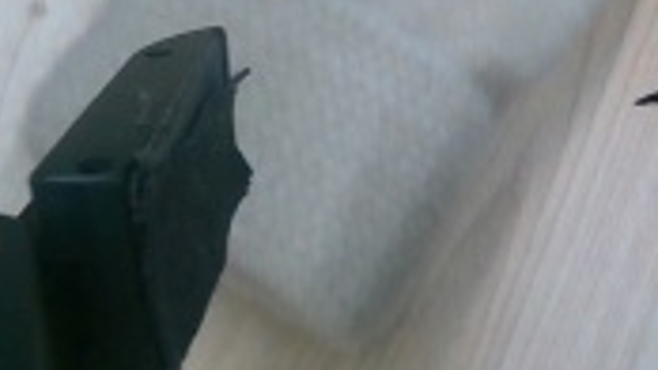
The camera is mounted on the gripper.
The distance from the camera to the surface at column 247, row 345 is 17.2 cm.
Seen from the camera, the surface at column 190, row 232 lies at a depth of 9.1 cm.
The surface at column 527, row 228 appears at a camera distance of 18.0 cm.
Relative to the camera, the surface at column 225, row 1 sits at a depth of 16.3 cm.
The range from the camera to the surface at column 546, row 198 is 18.1 cm.
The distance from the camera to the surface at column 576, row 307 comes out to 17.6 cm.
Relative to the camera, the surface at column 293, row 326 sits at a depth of 17.3 cm.
